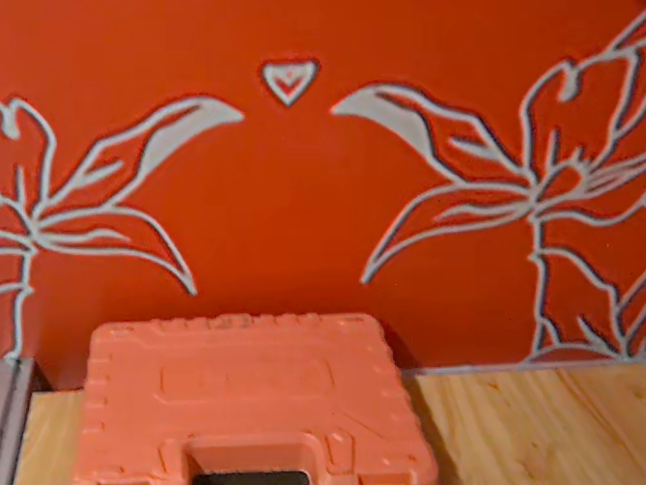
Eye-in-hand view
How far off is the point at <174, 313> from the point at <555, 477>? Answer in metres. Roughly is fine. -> The distance is about 0.35 metres.
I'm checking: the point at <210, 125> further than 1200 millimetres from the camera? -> no
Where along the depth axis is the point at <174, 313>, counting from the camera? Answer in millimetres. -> That's 619 millimetres.
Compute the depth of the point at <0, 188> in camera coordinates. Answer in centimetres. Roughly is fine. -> Estimated at 52 centimetres.
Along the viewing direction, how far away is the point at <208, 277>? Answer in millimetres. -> The point at <208, 277> sits about 608 millimetres away.
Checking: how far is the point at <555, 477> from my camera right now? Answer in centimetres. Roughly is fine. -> 56 centimetres from the camera.
